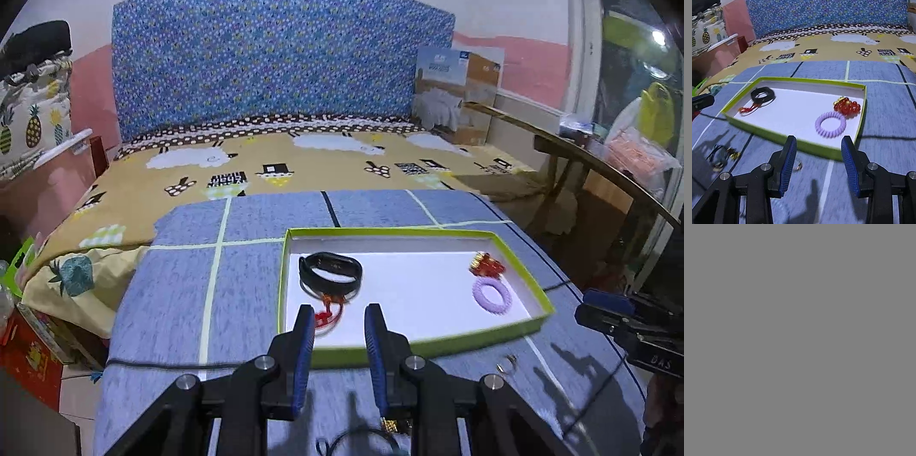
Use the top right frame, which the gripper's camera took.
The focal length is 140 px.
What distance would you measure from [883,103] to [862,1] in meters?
1.276

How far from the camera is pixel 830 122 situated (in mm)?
241

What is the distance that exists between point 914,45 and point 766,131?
99.4 centimetres

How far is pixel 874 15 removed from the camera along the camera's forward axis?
0.994 metres

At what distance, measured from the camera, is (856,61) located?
39.5 centimetres

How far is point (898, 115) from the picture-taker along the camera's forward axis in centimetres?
21.5

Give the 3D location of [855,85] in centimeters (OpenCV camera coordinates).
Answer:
(10.0, -5.2, 26.2)

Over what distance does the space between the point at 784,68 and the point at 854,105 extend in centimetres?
28.8

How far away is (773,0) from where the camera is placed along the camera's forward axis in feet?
3.583

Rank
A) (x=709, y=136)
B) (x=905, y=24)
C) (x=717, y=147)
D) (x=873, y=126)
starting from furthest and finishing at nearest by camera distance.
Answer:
(x=905, y=24), (x=709, y=136), (x=717, y=147), (x=873, y=126)

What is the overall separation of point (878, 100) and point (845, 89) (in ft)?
0.238

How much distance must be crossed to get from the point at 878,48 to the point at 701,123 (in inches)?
33.51

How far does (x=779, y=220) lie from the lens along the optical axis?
0.450 feet

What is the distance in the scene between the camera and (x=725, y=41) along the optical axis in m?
0.954

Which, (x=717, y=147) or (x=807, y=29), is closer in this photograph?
(x=717, y=147)

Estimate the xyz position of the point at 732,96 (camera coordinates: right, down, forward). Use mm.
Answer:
(-218, -43, 389)

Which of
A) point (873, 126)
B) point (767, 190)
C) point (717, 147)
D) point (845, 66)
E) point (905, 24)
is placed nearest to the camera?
point (767, 190)

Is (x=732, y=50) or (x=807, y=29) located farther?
(x=807, y=29)

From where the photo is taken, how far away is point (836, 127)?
231 millimetres

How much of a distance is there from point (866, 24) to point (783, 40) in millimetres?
802

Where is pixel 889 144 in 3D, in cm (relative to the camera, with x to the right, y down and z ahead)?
(12.8, 5.1, 18.2)

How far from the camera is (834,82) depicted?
0.926 feet

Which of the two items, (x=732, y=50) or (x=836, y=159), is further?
(x=732, y=50)
